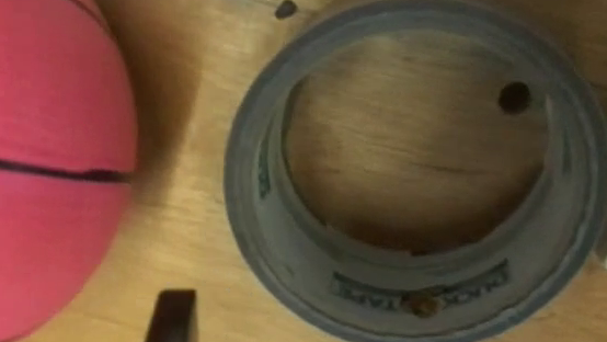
| depth at the spot at x=503, y=255 | 222 millimeters |
| farther from camera (the spot at x=558, y=227 vs the spot at x=454, y=160) | the spot at x=454, y=160 |
| measured depth of the spot at x=320, y=283 | 218 millimeters |
| the tape roll at x=391, y=278 z-depth | 232 millimeters |
